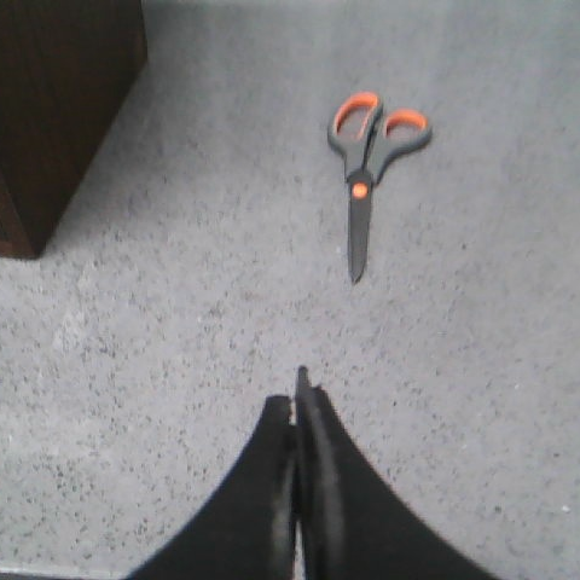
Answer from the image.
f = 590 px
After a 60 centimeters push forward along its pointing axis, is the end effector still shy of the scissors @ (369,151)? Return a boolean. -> false
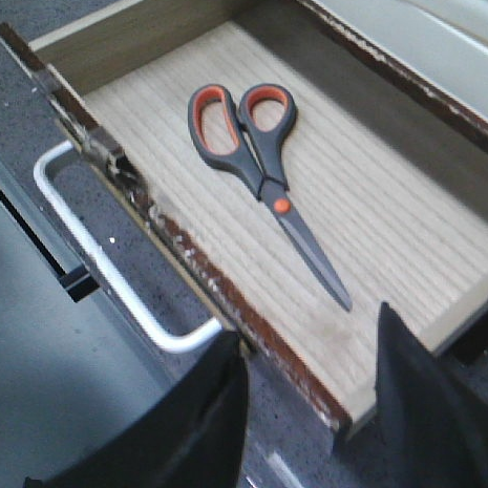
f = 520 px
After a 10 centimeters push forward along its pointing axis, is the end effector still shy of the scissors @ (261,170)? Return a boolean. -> true
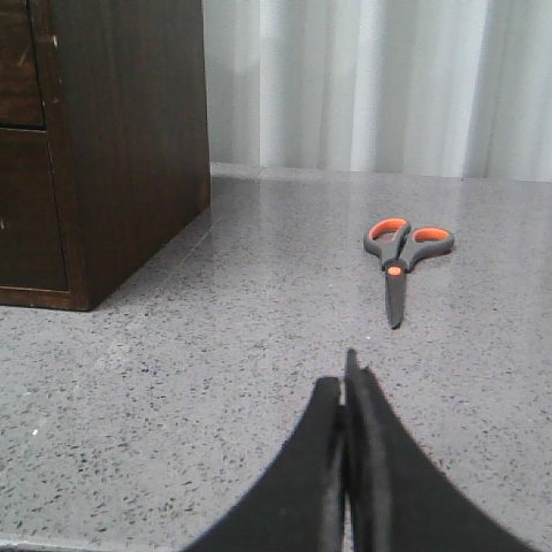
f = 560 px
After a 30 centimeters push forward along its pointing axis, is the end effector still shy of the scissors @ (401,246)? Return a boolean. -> true
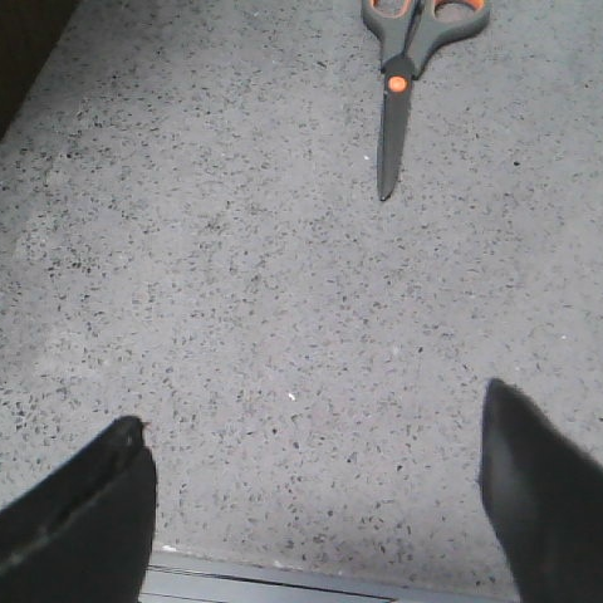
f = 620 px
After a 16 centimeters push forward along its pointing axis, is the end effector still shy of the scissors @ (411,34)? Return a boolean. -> true
